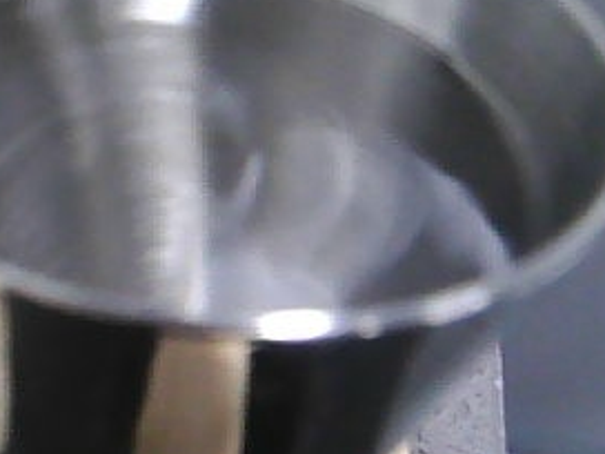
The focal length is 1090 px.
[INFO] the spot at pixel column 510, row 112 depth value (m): 0.079
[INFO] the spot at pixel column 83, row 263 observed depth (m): 0.091
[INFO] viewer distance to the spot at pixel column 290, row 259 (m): 0.094
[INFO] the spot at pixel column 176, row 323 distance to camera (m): 0.048
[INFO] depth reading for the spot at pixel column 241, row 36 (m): 0.088
